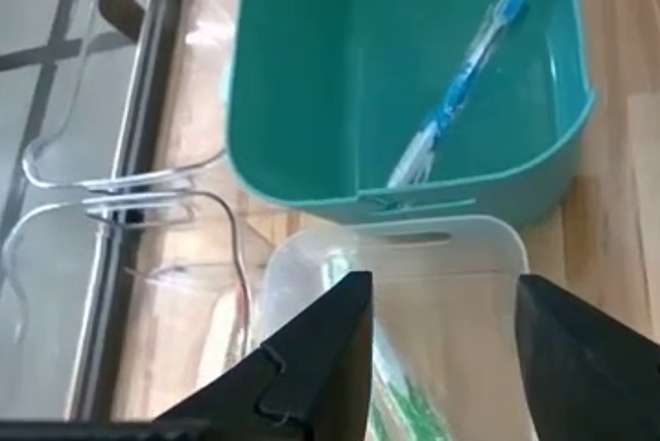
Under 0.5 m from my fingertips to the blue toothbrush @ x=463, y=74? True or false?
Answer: true
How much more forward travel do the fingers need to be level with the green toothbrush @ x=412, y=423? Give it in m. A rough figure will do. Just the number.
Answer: 0.19
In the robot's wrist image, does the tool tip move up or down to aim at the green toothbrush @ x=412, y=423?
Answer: down
